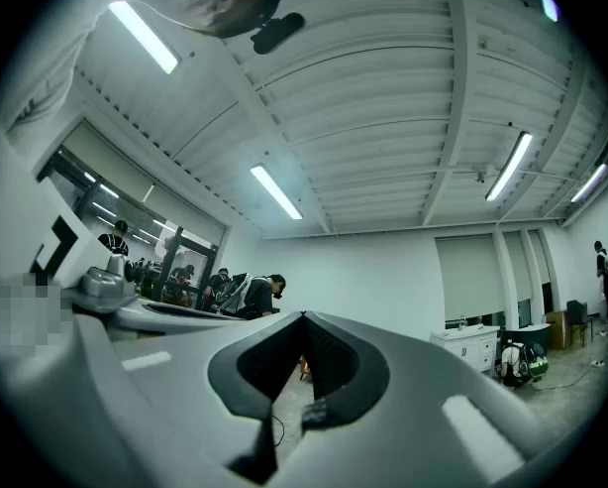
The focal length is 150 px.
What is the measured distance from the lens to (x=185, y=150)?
1.601m

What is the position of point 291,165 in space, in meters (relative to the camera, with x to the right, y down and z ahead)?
(-0.151, -0.956, 1.681)

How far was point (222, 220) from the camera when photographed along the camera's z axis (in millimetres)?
2910

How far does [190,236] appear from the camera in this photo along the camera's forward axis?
249.7cm

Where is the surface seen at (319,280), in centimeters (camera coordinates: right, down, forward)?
(30.5, 72.2, 293.1)

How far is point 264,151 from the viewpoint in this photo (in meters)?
1.632

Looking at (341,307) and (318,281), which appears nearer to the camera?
(341,307)

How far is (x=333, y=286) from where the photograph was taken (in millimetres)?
2769

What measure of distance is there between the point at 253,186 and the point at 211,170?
74.0 centimetres

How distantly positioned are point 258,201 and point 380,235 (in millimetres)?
2435

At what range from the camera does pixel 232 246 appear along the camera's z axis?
3109 millimetres

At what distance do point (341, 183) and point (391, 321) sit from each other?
91.72 inches

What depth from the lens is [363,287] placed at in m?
2.530

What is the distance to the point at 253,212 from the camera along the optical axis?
3.059m

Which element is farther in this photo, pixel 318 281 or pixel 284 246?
pixel 284 246

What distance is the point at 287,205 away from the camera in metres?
2.062

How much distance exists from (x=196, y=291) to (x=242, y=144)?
283.6cm

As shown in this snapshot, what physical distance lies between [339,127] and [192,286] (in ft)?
11.597

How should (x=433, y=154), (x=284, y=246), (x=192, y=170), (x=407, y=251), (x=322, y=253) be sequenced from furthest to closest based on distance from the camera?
(x=284, y=246) > (x=322, y=253) > (x=407, y=251) > (x=192, y=170) > (x=433, y=154)

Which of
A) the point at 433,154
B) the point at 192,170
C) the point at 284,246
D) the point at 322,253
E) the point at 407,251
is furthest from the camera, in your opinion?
the point at 284,246

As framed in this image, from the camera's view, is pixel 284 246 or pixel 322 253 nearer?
pixel 322 253

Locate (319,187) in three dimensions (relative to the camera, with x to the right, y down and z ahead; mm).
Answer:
(229, -833, 2132)

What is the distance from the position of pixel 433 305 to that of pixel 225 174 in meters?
3.952
